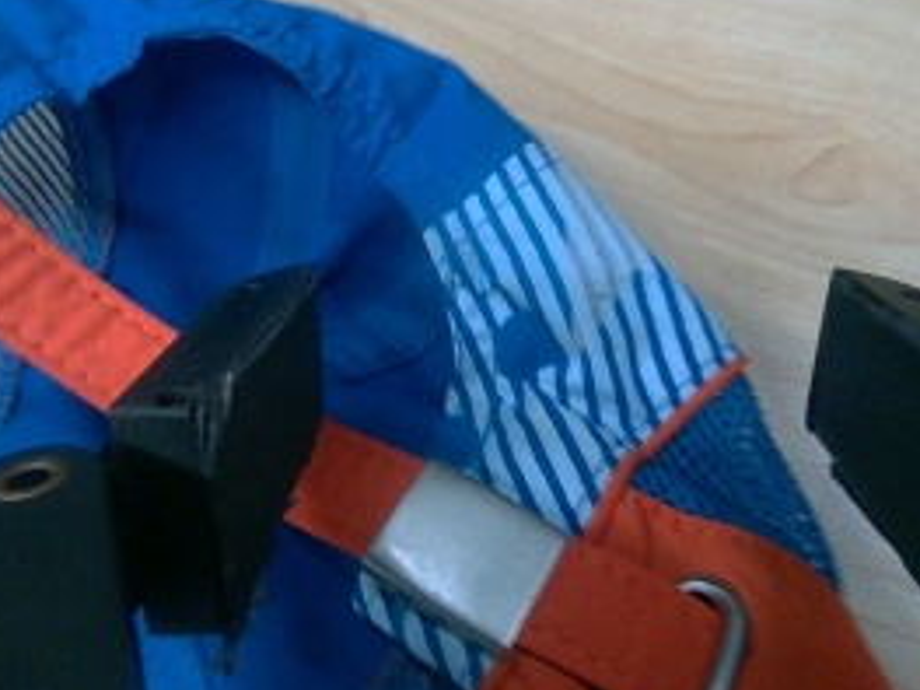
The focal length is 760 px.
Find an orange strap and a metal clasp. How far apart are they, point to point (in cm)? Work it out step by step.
Orange strap: at (15, 292), depth ≈ 9.5 cm
Metal clasp: at (460, 551), depth ≈ 8.9 cm
Gap across the image ≈ 6.4 cm
Depth gap = 9.5 - 8.9 = 0.6 cm
Straight-line distance = √(gap across the image² + depth gap²) = √(6.4² + 0.6²) = 6.4 cm
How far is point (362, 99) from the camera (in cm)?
11.6
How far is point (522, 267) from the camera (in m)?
0.106
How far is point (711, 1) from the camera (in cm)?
16.5
